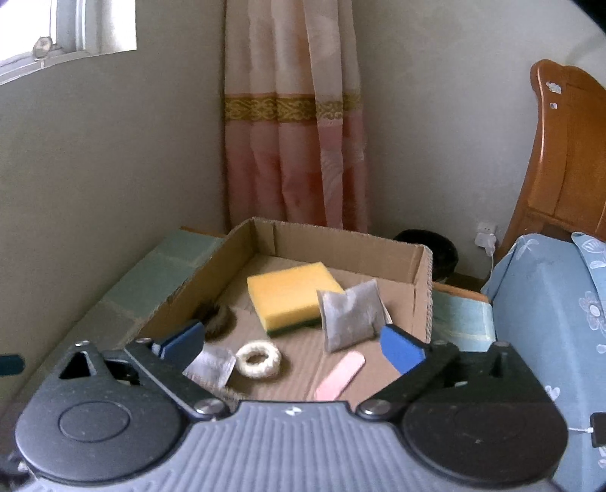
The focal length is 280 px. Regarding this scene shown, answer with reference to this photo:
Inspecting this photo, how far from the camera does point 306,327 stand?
307 mm

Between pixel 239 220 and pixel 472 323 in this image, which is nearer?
pixel 472 323

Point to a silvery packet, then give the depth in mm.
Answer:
(212, 365), 241 mm

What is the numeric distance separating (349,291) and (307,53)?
523 mm

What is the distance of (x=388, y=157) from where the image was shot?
3.027 ft

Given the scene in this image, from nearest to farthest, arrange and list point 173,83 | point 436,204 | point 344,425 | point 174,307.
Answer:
point 344,425, point 174,307, point 173,83, point 436,204

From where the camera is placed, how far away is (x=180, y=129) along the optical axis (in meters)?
0.502

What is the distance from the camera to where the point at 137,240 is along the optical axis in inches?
18.17

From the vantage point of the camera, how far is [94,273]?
373 millimetres

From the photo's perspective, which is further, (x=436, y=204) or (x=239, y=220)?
(x=436, y=204)

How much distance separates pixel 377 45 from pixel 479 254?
0.906 meters

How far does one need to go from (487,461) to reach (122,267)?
52.3 centimetres

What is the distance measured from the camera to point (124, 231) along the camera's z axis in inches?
16.75

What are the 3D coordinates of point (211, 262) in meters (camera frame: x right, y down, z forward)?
(-0.097, 0.003, 0.330)

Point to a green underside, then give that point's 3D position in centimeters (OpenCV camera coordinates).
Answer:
[292,327], at (0.0, 7.3, 30.0)

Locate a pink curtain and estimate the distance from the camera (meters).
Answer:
(295, 151), 0.619 meters

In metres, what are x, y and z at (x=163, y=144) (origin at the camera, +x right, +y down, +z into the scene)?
(-0.248, -0.220, 0.467)

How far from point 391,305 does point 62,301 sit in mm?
469

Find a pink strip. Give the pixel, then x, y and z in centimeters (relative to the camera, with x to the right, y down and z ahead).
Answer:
(341, 374), at (4.7, 11.2, 25.7)

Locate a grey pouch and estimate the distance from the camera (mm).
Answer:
(350, 316), 280 mm

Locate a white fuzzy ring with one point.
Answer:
[258,359]

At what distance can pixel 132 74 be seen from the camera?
1.107 ft

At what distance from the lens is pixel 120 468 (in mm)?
32
